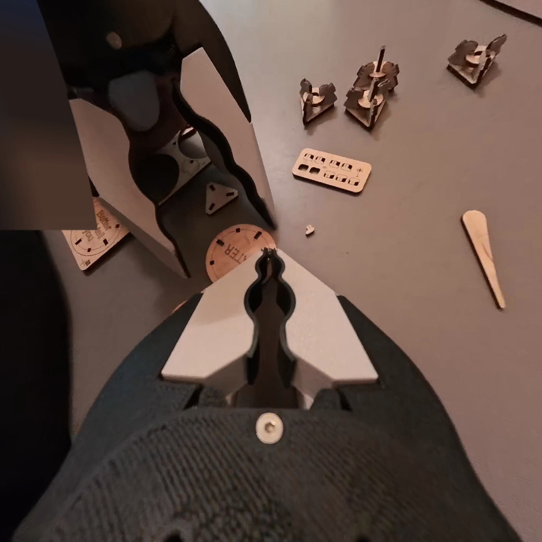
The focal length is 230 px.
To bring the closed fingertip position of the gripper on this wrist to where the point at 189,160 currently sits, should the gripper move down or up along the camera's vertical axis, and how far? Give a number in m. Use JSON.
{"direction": "up", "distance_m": 0.079}

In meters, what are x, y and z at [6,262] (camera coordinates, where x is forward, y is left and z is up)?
(0.165, 0.192, 0.006)

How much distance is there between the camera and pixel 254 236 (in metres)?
0.17

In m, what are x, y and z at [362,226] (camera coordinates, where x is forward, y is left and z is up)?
(0.155, -0.062, 0.030)

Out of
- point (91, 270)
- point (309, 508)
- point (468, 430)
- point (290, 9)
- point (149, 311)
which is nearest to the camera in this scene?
point (309, 508)

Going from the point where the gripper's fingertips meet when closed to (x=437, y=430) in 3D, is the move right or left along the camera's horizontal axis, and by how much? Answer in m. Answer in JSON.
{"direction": "right", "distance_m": 0.039}

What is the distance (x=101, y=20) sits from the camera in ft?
0.32

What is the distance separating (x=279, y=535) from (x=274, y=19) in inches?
13.99

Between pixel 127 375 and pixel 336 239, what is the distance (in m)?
0.14

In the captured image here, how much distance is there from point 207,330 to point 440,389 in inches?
5.04

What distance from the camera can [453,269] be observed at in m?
0.14

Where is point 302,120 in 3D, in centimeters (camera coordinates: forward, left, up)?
(18.9, -2.6, 12.5)

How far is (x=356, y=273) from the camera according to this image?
0.482 ft

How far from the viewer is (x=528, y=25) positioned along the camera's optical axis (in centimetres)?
17.2

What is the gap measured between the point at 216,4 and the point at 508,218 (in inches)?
14.04

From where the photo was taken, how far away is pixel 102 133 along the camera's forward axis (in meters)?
0.11

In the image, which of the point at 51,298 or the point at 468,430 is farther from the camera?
the point at 51,298

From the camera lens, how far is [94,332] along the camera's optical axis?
17.0 centimetres

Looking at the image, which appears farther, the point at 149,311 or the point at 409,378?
the point at 149,311

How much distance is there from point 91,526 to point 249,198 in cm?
15.0

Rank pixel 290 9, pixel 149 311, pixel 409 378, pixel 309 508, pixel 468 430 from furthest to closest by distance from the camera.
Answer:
1. pixel 290 9
2. pixel 149 311
3. pixel 468 430
4. pixel 409 378
5. pixel 309 508

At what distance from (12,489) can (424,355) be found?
242mm

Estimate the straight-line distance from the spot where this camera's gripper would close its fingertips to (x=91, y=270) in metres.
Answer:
0.15

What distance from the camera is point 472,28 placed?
0.18 metres

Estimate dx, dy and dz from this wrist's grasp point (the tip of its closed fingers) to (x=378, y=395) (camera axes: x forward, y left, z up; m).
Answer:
(-0.093, -0.028, -0.047)

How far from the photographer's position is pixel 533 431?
110mm

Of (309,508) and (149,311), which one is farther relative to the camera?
(149,311)
